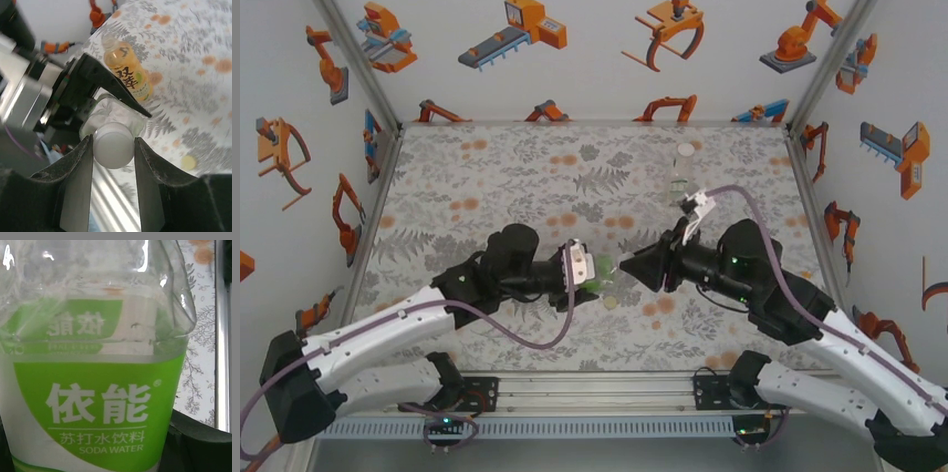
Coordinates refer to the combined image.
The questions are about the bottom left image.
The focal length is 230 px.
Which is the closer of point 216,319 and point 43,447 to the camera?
point 43,447

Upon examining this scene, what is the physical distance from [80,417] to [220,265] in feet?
1.268

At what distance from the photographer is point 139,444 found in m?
0.068

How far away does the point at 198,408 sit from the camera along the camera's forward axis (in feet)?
1.041

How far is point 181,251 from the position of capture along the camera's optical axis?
15.27 inches

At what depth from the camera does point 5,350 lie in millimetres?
53

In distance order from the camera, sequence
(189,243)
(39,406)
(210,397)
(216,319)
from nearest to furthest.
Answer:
1. (39,406)
2. (210,397)
3. (216,319)
4. (189,243)

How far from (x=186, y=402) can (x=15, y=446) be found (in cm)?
28.2

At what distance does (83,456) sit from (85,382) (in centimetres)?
2.4

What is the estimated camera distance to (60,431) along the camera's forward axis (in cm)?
6.1

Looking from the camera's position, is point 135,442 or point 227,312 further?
point 227,312

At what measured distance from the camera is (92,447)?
0.064 meters

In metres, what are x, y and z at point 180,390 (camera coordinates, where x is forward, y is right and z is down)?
(0.326, 0.085, 0.046)

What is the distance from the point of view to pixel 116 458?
0.222ft

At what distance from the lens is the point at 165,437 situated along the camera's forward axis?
79 mm

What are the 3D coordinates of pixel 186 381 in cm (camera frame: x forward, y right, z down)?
(32.9, 9.4, 3.4)

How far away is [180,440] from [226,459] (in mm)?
21

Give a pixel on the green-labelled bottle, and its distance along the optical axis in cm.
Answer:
(88,413), 5.9 cm
